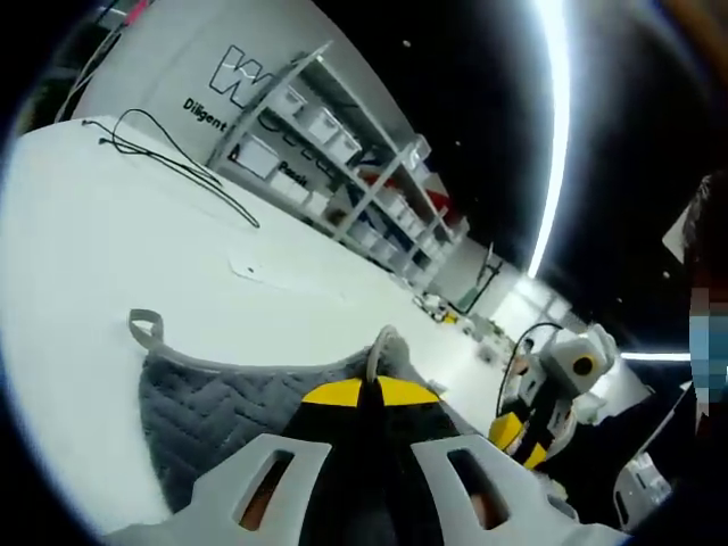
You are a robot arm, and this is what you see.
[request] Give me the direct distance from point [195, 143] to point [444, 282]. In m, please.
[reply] That's roughly 5.49 m.
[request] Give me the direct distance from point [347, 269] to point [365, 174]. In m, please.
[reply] That's roughly 2.65 m.
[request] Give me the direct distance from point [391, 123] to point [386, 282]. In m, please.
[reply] That's roughly 2.76 m.
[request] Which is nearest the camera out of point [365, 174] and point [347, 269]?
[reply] Pretty sure it's point [347, 269].
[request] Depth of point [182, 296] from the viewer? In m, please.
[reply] Around 0.15 m.
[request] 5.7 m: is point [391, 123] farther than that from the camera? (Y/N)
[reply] N
